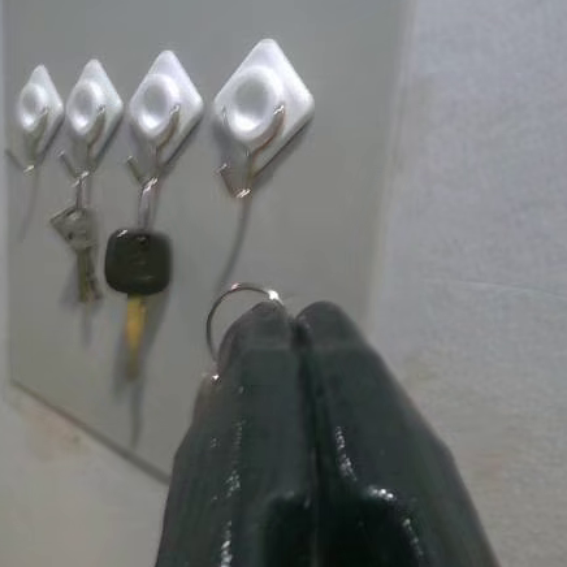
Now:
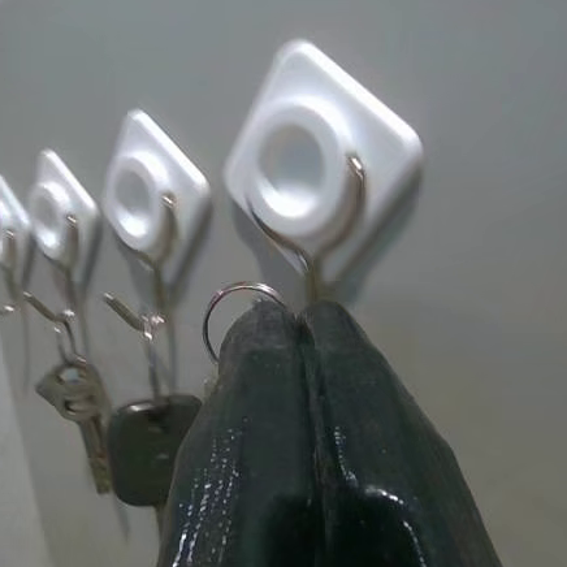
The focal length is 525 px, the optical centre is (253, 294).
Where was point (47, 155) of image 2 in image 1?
[94, 63]
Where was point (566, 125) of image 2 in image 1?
[370, 109]
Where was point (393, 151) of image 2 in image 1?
[300, 106]
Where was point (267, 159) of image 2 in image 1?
[238, 96]
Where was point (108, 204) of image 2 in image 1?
[134, 105]
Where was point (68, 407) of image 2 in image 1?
[71, 237]
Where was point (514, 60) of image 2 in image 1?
[357, 76]
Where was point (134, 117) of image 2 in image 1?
[165, 54]
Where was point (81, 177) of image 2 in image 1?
[114, 84]
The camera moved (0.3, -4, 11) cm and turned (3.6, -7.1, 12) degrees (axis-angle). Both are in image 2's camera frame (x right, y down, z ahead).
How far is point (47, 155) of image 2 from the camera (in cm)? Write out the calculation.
Match in image 1: (94, 63)
Lens distortion: small
Corrected for the turn = (94, 63) rotated by (-3.6, 7.1, -12) degrees = (127, 137)
Shift in x = 127 − 47 = 80 px
Pixels from centre = 127 − 253 = -126 px
Depth = (focal length × move right − pixels from centre × move ahead) / shift = (525 × 0.3 − (-126) × 11) / 80 = (157.5 − (-1386)) / 80 = 1543.5 / 80 = 19.3 cm
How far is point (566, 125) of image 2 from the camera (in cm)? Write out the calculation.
Match in image 1: (370, 109)
Lens distortion: small
Corrected for the turn = (370, 109) rotated by (-3.6, 7.1, -12) degrees = (398, 113)
Shift in x = 398 − 566 = -168 px
Pixels from centre = 398 − 253 = 145 px
Depth = (focal length × move right − pixels from centre × move ahead) / shift = (525 × 0.3 − 145 × 11) / (-168) = (157.5 − 1595) / (-168) = -1437.5 / (-168) = 8.6 cm
